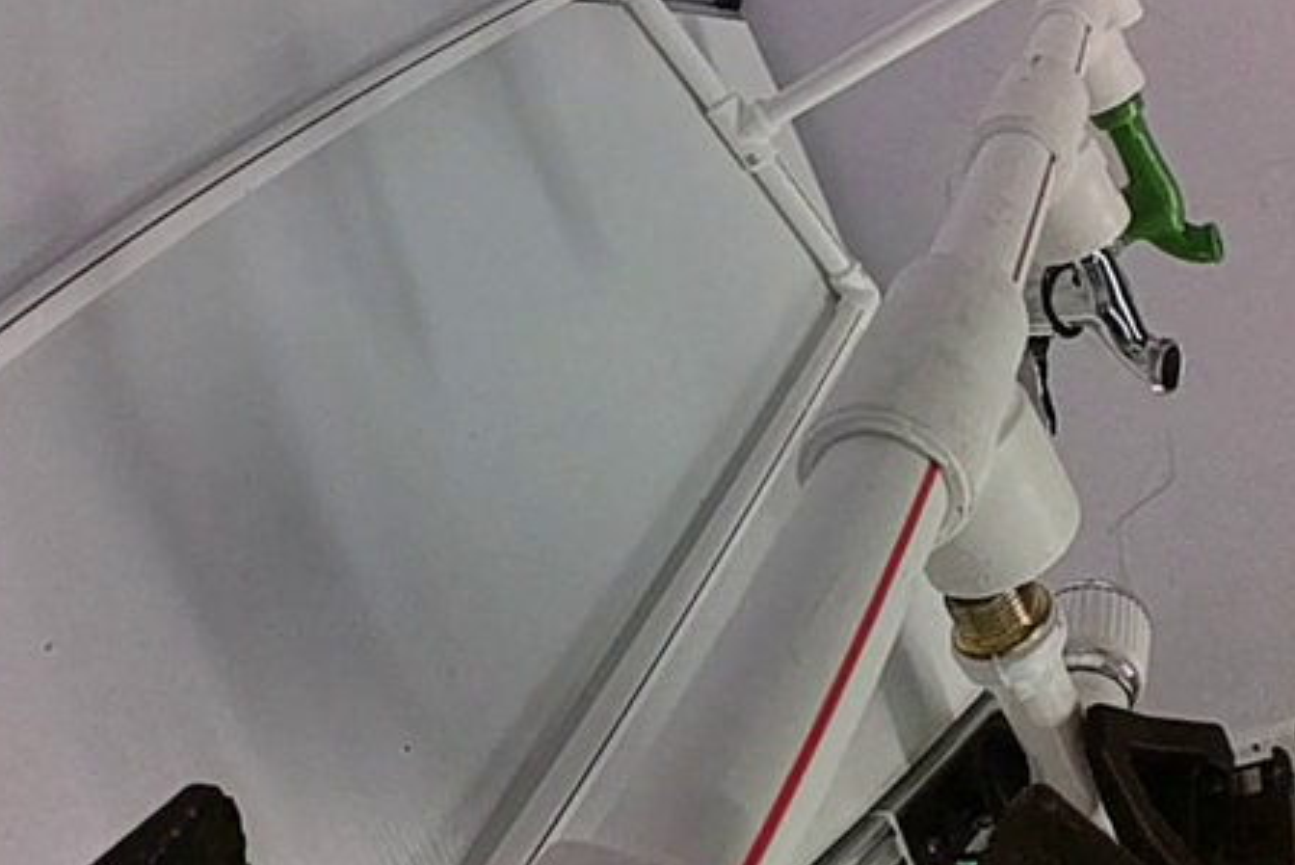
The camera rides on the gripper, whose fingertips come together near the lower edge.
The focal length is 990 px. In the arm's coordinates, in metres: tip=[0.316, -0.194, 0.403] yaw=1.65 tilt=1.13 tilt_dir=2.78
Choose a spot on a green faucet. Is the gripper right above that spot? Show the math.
Green faucet: at (1157, 201)
Spot straight below the gripper: (37, 792)
Offset right in the picture ≈ 0.343 m
Offset up in the picture ≈ 0.267 m
Picture right, in the arm's axes = (cos(yaw), sin(yaw)) = (cos(1.65), sin(1.65)) = (-0.079, 0.997)
Picture up, in the arm's axes = (-sin(yaw), cos(yaw)) = (-0.997, -0.079)
Move = offset right × picture right + offset up × picture up = 0.343 × (-0.079, 0.997) + 0.267 × (-0.997, -0.079) = (-0.293, 0.321) m
Goal = tip + move = (0.316, -0.194) + (-0.293, 0.321) = (0.023, 0.127) m
Distance to move = √((-0.293)² + 0.321²) = 0.435 m
Lined up (within 0.02 m)? 0.435 ≥ 0.02, so no
